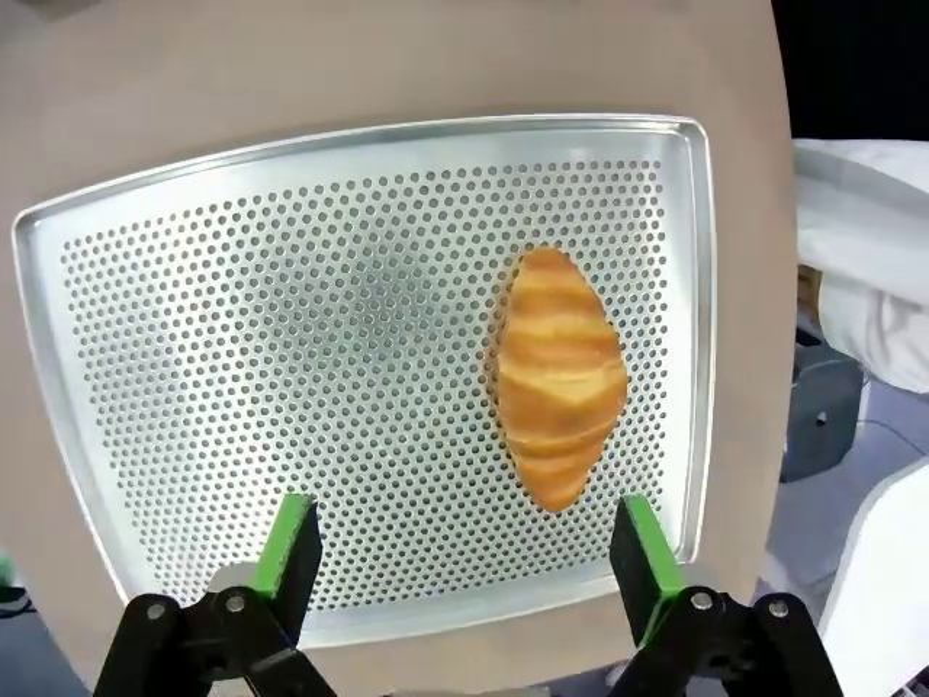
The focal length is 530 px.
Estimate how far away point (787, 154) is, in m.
0.288
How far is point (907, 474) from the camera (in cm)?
40.2
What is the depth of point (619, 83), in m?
0.261
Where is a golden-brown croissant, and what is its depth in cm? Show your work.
Pixel: (561, 375)
Edge pixels: (494, 387), (626, 368)
Size in pixels = sqrt((626 - 494)^2 + (387 - 368)^2) = 133 px
Real size: about 6.8 cm
Distance = focal length * real size / size in pixels = 530 * 6.8 / 133 = 27.1 cm
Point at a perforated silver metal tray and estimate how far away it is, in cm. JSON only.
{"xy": [291, 363], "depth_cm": 27.0}
